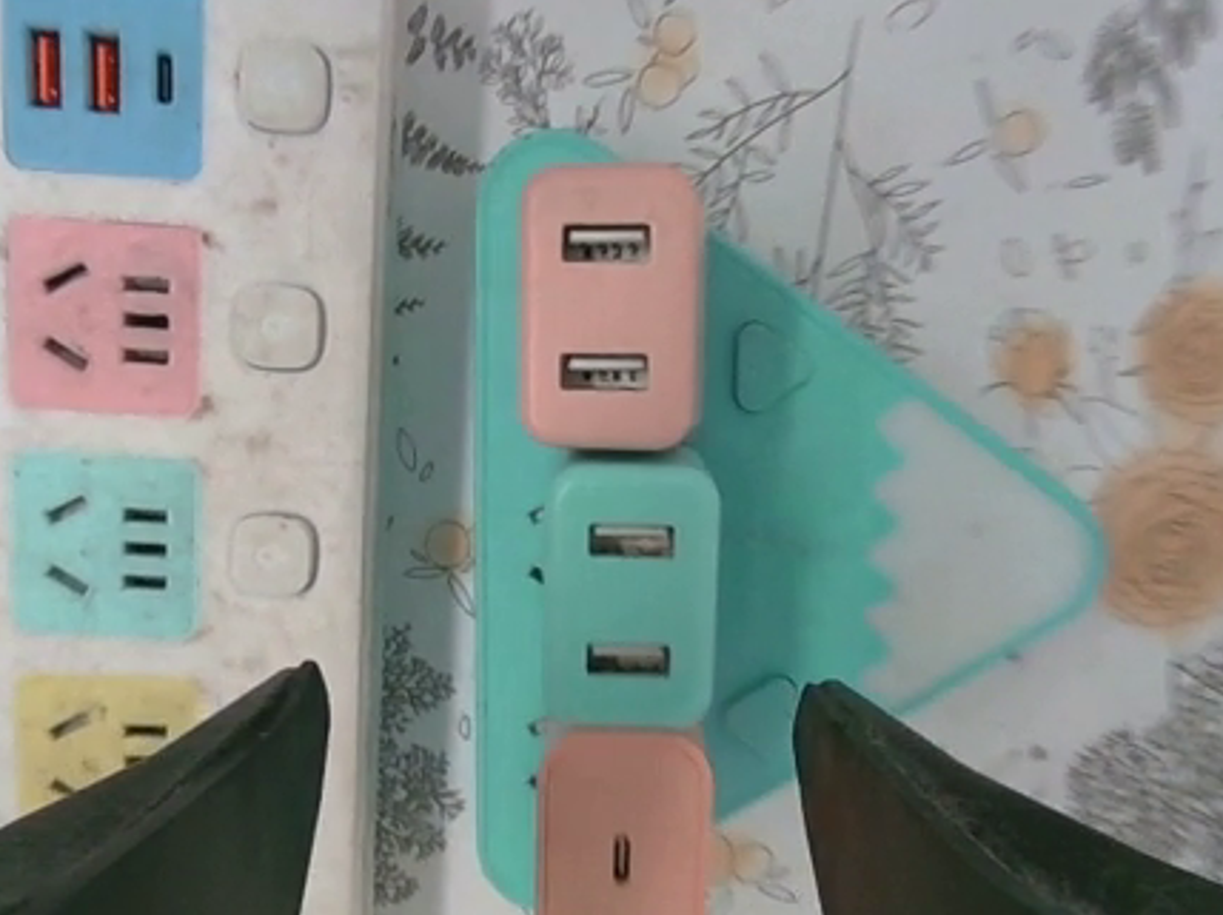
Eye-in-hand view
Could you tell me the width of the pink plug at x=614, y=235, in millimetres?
25 mm
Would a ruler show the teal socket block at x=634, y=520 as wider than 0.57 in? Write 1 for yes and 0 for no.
1
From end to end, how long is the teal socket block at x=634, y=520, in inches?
1.6 in
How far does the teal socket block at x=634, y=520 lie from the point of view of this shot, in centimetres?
16.3 cm
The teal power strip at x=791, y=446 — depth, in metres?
0.203 m
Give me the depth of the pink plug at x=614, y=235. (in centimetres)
15.7 cm
